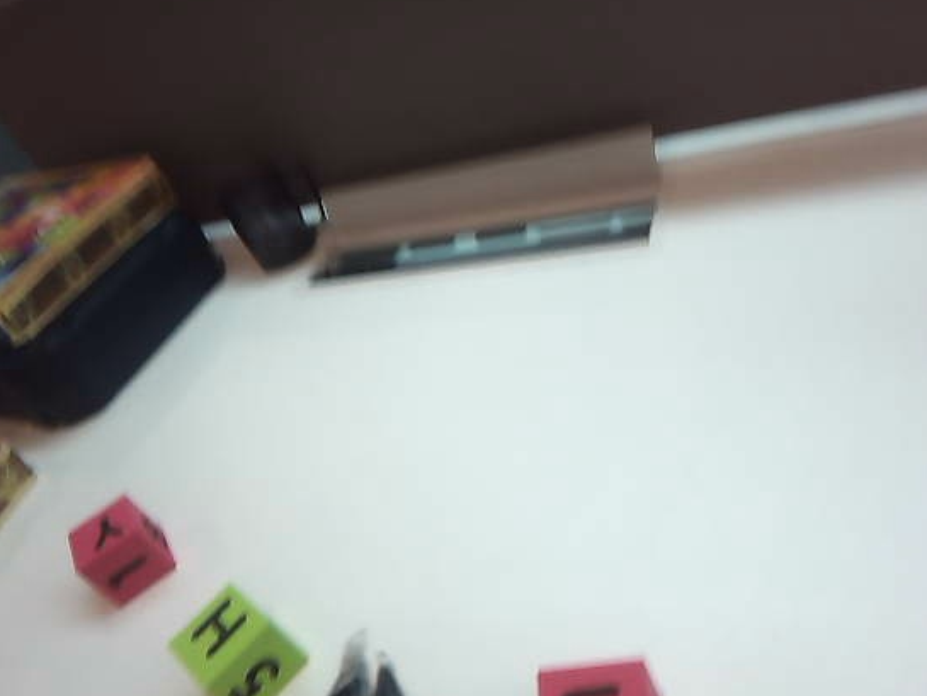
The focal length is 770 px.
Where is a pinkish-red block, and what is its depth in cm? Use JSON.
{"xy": [119, 548], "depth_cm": 55.7}
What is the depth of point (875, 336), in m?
0.501
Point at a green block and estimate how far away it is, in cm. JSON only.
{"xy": [240, 656], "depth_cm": 44.4}
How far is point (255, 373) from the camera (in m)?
0.749
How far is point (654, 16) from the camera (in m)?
0.651
